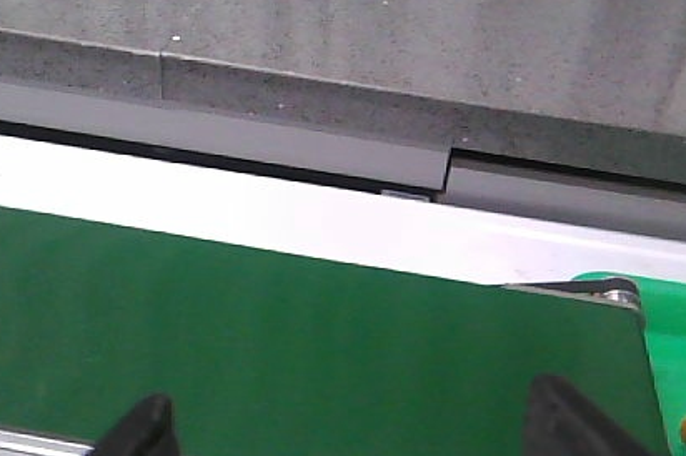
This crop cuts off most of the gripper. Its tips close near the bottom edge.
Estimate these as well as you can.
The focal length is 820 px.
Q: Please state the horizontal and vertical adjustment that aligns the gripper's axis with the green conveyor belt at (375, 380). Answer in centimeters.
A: Right by 1.1 centimeters, then down by 13.8 centimeters
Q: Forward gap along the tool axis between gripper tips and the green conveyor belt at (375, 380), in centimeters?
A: 24.6 centimeters
